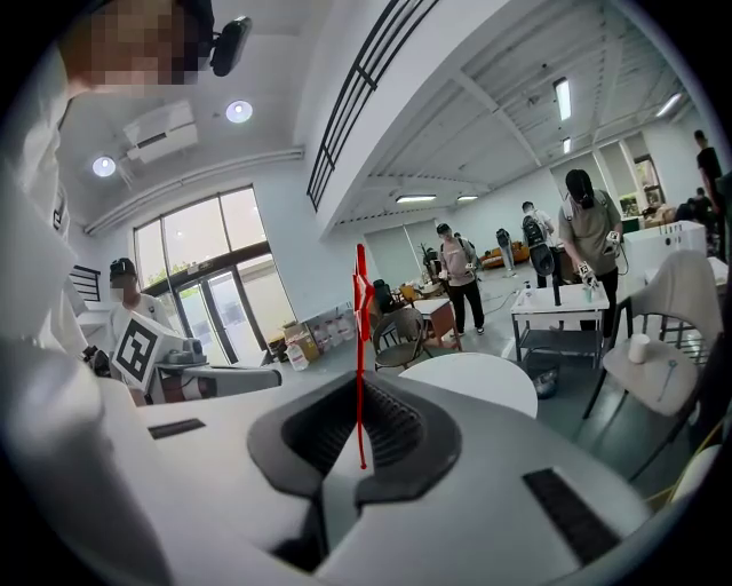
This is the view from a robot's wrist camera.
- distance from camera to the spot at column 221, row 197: 135.7in
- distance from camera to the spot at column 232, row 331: 135.7in
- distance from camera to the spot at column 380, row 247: 196.8in
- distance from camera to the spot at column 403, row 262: 207.6in
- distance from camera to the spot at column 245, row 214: 145.9in
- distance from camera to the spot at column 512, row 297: 110.2in
